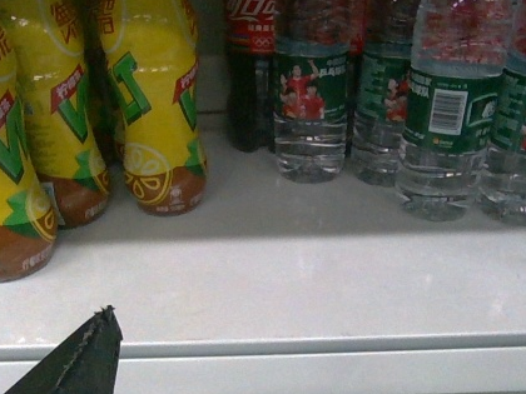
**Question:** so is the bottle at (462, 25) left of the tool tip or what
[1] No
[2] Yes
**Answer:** [1] No

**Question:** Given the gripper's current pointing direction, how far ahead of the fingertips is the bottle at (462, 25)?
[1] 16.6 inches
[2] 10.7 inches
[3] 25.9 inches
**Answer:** [2] 10.7 inches

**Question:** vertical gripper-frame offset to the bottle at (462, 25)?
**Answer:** 0.6 inches up

